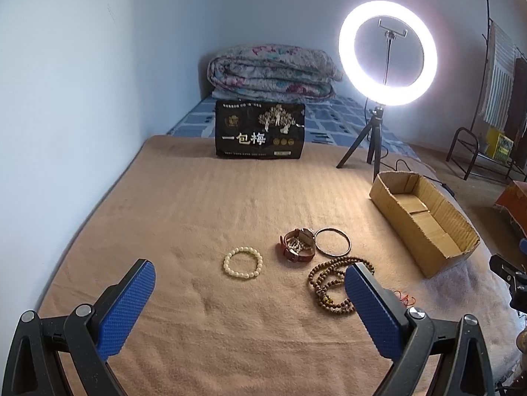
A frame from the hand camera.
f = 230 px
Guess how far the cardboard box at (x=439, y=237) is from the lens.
about 36.8 cm
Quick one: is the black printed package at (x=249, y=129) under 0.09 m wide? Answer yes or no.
no
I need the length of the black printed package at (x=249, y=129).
about 23.2 cm
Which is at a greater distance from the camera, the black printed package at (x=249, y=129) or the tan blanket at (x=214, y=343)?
the black printed package
